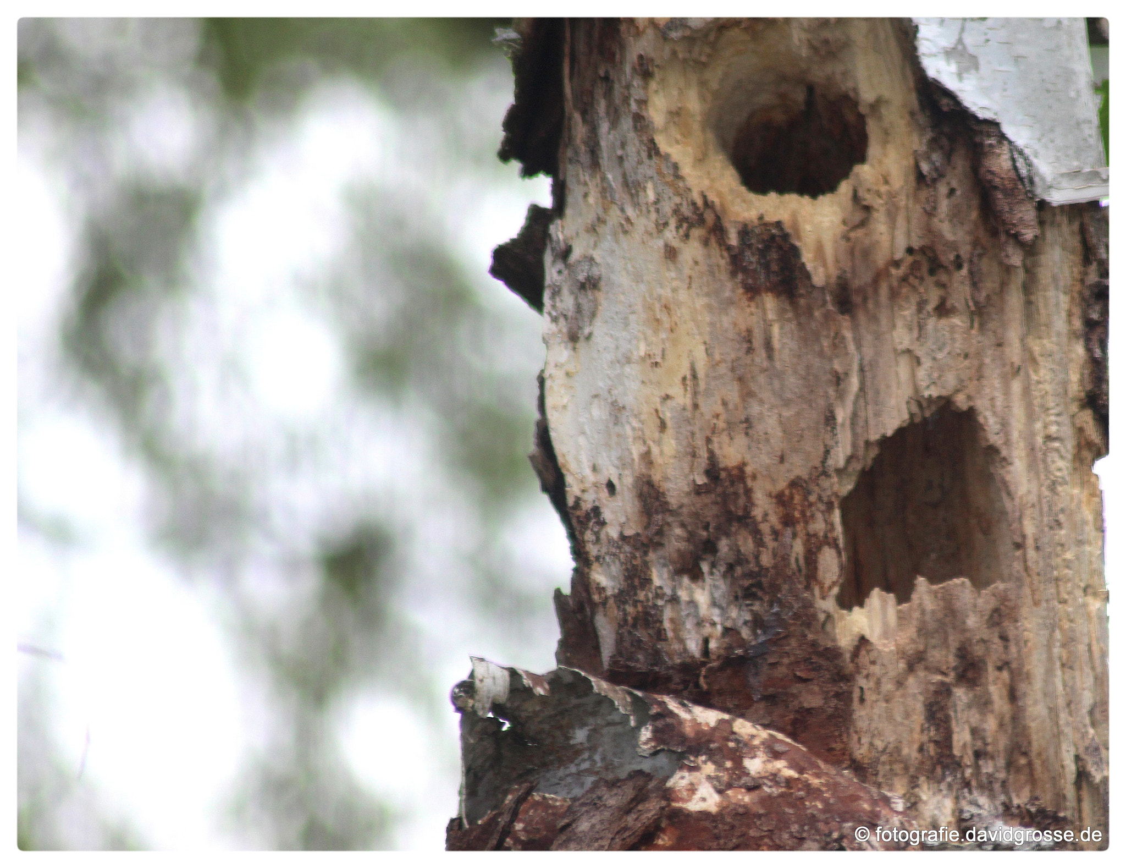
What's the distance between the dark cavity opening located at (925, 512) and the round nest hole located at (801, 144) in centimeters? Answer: About 15.3 cm
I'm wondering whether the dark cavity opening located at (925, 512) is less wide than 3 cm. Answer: No
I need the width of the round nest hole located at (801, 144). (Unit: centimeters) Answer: About 5.3 cm
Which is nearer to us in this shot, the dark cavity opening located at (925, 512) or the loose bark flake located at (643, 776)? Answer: The loose bark flake
